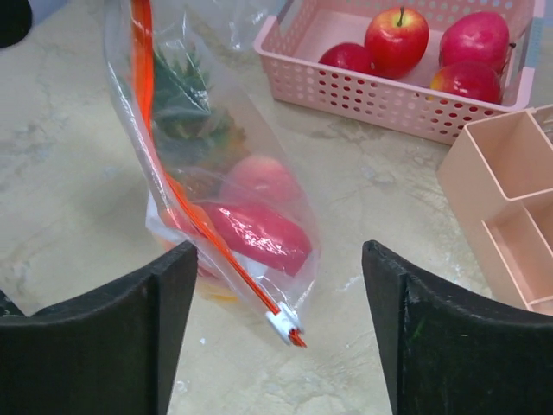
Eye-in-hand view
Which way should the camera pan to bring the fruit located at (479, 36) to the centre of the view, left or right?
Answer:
right
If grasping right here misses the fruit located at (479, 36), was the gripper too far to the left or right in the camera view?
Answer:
left
